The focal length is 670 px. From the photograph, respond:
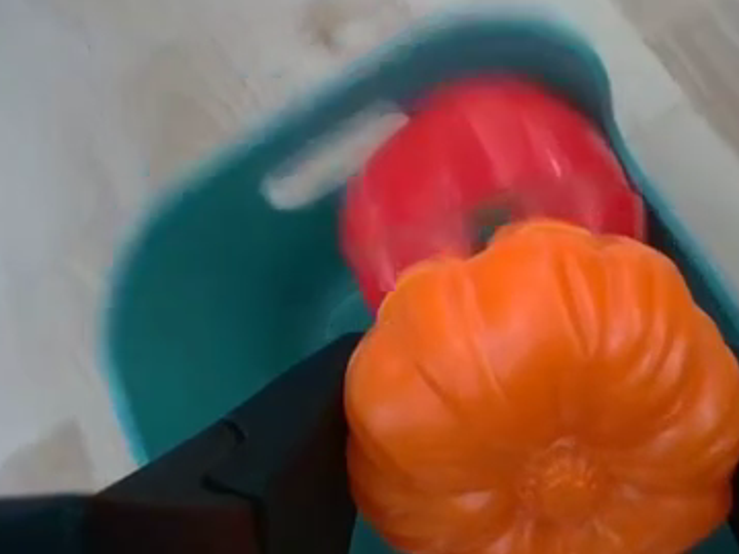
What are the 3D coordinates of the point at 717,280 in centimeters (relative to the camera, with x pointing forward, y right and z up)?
(14.6, 8.2, -0.1)

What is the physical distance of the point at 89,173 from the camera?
0.218 m

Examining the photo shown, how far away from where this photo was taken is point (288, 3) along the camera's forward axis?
207mm

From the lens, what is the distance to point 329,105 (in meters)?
0.123

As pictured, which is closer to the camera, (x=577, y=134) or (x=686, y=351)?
(x=686, y=351)

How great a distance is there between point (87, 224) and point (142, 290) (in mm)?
96

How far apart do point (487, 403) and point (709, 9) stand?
14.6 cm

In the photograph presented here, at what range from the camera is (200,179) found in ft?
0.420

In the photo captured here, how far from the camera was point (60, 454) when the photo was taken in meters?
0.200

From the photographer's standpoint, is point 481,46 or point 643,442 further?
point 481,46

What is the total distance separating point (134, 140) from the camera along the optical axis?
215mm

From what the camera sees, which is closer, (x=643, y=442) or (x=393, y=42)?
(x=643, y=442)

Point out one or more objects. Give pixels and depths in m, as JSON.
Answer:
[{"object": "ribbed orange ball", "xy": [538, 419], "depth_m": 0.070}]

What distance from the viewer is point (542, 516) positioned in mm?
74

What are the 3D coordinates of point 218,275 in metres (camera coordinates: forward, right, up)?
(0.140, -0.029, 0.000)

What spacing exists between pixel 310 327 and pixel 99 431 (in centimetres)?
7.2

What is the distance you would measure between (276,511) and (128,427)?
0.066 meters

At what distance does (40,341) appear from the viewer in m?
0.211
